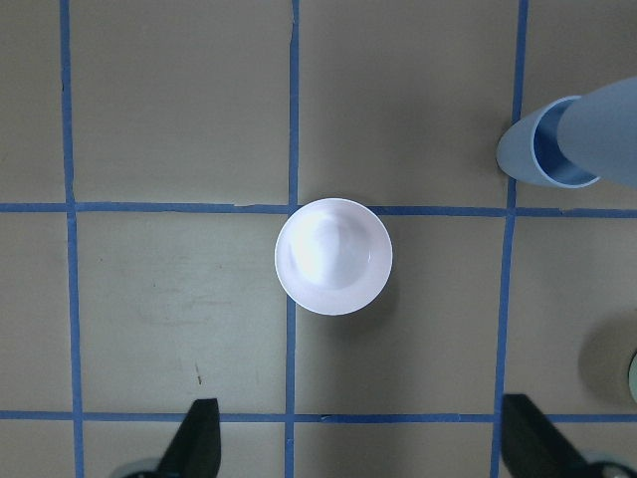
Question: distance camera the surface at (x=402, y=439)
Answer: 535 mm

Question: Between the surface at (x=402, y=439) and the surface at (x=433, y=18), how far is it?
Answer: 463 mm

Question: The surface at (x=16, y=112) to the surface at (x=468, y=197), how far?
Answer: 488 mm

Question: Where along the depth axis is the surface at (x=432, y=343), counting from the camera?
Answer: 525 mm

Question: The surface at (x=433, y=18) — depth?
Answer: 482 mm

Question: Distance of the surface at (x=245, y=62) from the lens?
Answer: 484 mm

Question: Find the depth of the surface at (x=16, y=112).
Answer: 486 mm

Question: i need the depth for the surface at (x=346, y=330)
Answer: 522 mm

